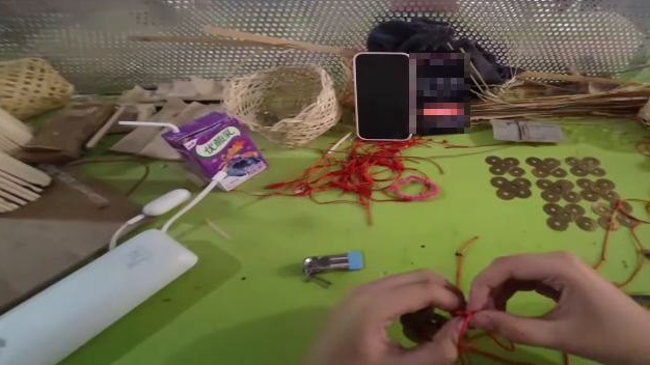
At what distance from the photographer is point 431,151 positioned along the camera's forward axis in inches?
17.17

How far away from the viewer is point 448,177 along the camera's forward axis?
398 mm

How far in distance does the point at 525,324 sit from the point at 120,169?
544 mm

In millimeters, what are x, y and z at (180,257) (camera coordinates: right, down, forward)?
(-123, 87, 383)

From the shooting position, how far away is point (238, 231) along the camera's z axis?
0.416 m

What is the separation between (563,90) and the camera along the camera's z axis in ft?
1.471

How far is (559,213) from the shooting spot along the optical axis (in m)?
0.323

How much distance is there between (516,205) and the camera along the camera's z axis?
0.343 meters

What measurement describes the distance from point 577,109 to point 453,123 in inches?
8.32

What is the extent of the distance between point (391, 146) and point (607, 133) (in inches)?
13.05

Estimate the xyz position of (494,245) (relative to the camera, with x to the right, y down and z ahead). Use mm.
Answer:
(170, 89, 318)

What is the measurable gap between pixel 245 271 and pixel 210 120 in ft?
0.694

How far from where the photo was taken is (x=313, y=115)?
433mm

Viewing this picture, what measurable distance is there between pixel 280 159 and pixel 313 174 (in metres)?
0.064

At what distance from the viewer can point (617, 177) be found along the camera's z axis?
1.091 ft

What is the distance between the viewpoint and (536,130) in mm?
396

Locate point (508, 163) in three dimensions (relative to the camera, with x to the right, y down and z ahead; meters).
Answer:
(0.239, -0.028, 0.391)
